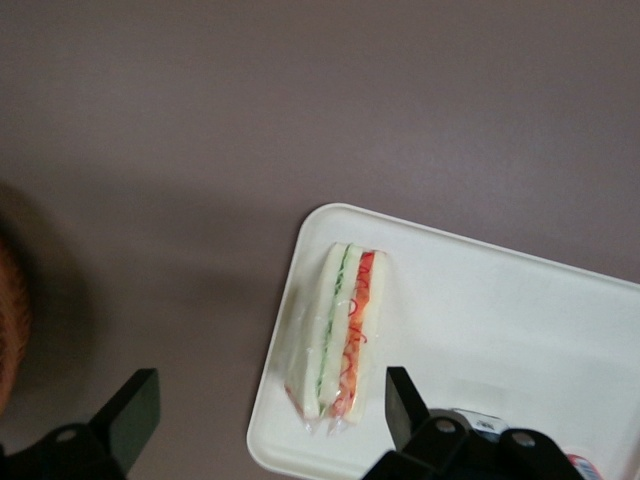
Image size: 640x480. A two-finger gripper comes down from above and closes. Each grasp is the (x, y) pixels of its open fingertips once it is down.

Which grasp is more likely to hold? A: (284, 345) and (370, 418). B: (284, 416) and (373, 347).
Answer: A

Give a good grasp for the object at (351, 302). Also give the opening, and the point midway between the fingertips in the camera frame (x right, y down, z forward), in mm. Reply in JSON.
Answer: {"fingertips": [[288, 352], [381, 368]], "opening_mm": 71, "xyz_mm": [9, 86, 289]}

